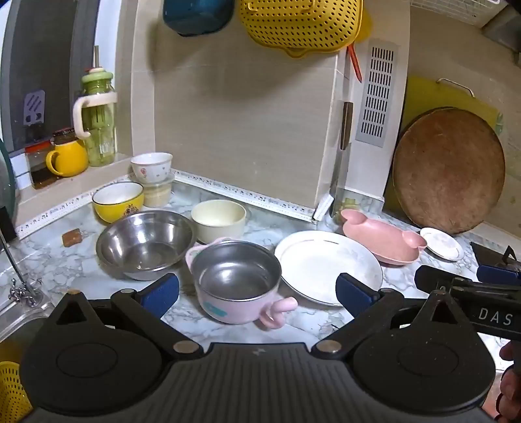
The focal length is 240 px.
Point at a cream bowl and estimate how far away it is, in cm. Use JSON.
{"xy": [216, 218], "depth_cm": 54.5}
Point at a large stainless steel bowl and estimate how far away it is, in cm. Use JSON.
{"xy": [142, 246], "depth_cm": 45.5}
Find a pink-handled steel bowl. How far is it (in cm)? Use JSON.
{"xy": [237, 276], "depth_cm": 37.0}
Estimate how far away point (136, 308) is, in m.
0.077
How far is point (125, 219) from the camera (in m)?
0.439
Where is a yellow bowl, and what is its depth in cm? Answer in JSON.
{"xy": [125, 204], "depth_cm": 46.6}
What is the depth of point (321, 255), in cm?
46.8
